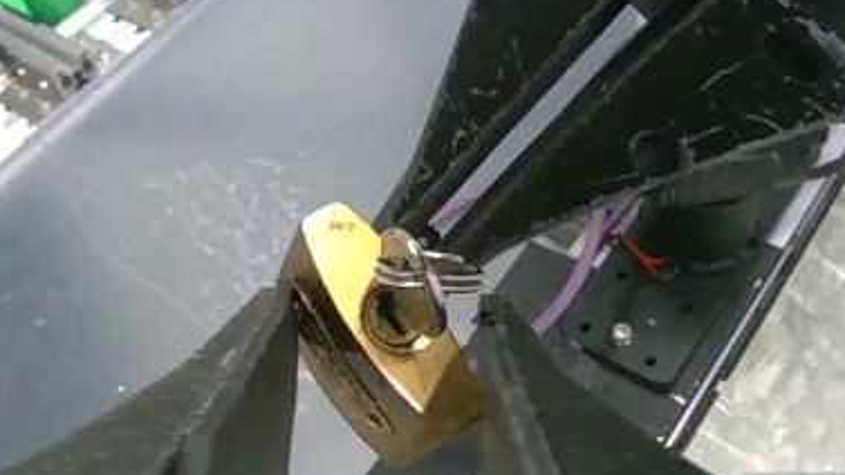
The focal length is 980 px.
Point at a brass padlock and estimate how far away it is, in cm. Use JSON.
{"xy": [382, 352], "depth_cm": 13.9}
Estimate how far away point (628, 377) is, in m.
0.52
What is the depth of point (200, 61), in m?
0.74
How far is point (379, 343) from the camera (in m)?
0.14
